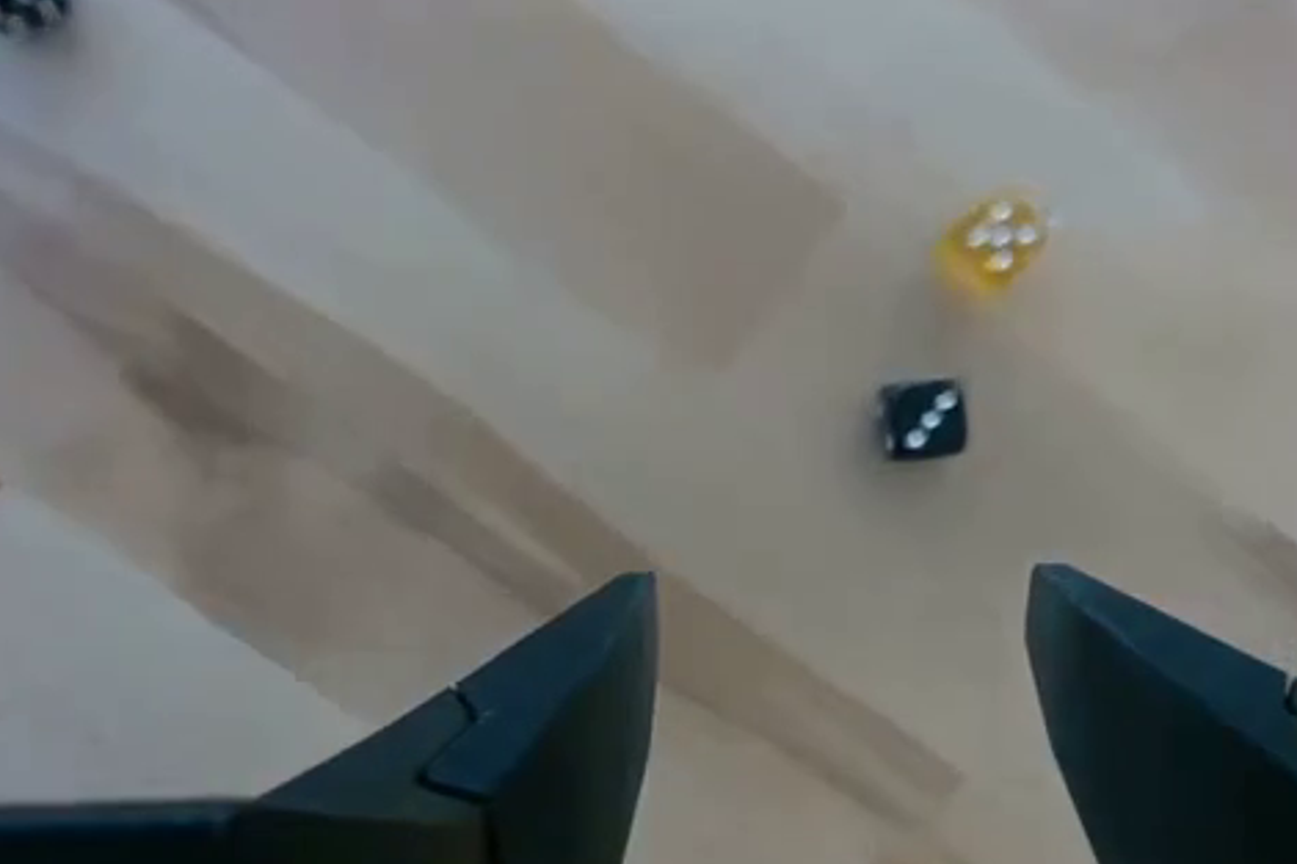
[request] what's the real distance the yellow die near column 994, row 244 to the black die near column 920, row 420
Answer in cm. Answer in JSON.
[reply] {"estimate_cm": 3.6}
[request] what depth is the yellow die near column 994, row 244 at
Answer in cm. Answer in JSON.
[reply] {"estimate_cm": 16.3}
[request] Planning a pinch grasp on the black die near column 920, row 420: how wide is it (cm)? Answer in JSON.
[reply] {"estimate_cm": 1.5}
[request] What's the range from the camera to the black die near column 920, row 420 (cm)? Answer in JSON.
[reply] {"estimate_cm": 15.8}
